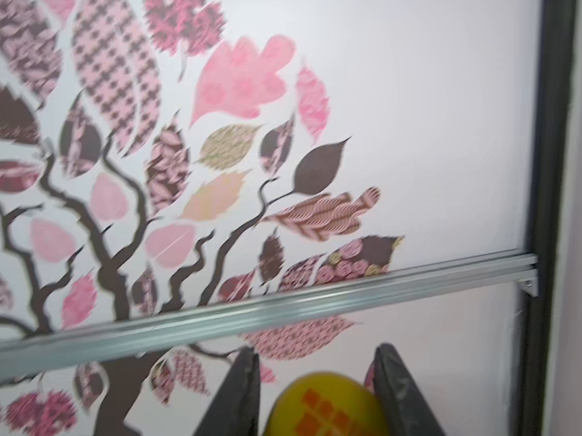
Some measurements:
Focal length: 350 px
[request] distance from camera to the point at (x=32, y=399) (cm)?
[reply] 53.1 centimetres
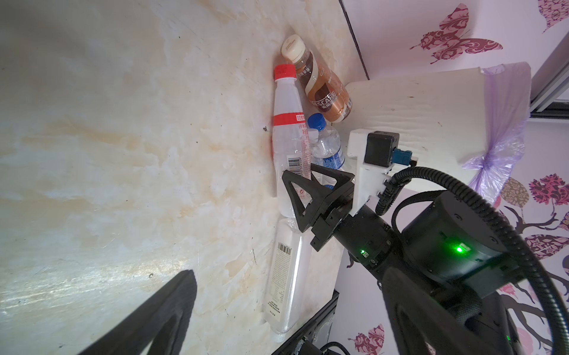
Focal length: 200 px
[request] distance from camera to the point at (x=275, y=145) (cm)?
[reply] 29.5 centimetres
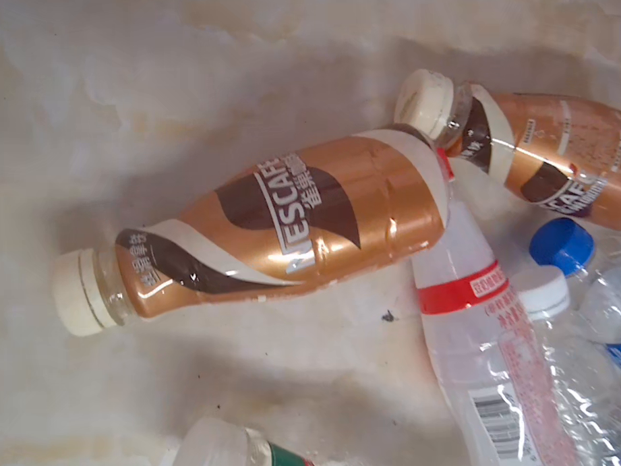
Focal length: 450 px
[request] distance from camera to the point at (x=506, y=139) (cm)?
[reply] 24.0 centimetres
